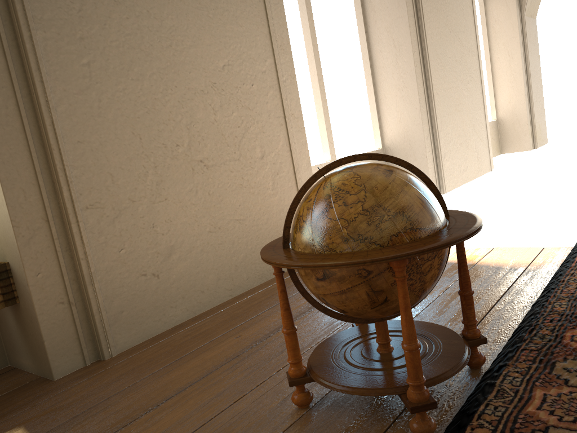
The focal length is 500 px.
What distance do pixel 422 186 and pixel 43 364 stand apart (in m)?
3.46

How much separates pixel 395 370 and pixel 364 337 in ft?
1.66

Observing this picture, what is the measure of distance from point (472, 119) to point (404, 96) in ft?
8.90

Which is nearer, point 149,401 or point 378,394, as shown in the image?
point 378,394

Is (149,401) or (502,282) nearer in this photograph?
(149,401)

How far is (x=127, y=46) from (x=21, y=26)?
961mm

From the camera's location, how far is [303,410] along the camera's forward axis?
3000 millimetres

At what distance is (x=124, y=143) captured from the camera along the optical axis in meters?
4.64

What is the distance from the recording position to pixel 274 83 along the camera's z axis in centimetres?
631

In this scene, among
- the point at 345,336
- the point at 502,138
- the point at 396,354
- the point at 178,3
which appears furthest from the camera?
the point at 502,138

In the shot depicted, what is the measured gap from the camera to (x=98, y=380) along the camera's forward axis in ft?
13.1

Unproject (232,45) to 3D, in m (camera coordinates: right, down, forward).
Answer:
(-0.65, -2.09, 5.76)

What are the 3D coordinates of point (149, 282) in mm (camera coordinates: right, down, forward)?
(-1338, 539, 4792)

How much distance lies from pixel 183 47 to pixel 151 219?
1848 millimetres

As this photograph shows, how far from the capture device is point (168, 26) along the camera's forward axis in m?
5.07

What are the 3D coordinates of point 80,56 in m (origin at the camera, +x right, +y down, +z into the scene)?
(-1.81, -1.47, 4.34)

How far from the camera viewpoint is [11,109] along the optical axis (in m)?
3.97

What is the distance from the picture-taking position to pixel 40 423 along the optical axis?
345 cm

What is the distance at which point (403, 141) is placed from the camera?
10.2 m

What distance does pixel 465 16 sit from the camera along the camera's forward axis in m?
11.6

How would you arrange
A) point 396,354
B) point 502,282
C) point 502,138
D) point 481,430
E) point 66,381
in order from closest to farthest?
1. point 481,430
2. point 396,354
3. point 66,381
4. point 502,282
5. point 502,138

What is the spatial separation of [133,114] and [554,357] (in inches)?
156

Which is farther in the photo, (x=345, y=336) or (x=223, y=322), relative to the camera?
(x=223, y=322)
